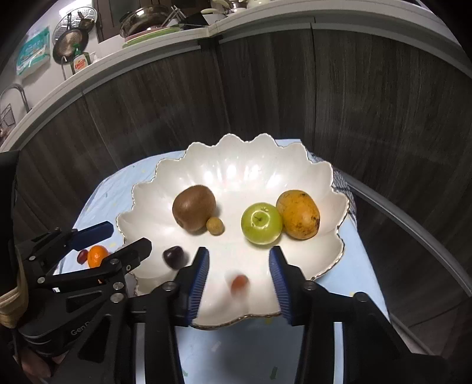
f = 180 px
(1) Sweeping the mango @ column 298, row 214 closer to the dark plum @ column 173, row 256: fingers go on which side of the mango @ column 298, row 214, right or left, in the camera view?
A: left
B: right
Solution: B
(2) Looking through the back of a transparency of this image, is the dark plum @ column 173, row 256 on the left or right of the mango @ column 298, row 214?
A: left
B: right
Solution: B
